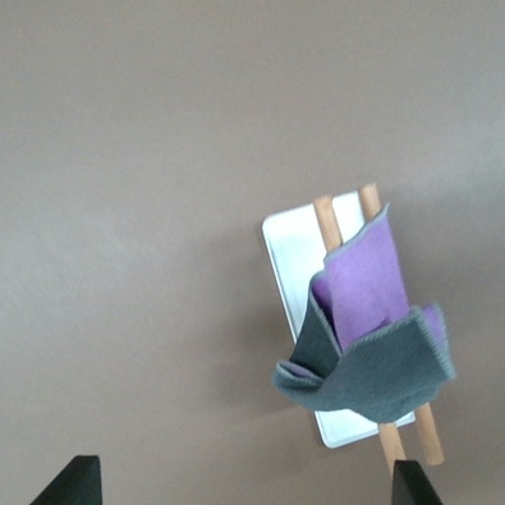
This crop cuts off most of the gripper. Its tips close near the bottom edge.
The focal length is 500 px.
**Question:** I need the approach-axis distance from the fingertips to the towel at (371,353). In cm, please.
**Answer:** 19.9 centimeters or so.

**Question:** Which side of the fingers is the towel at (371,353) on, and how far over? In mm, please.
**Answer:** That's 76 millimeters right.

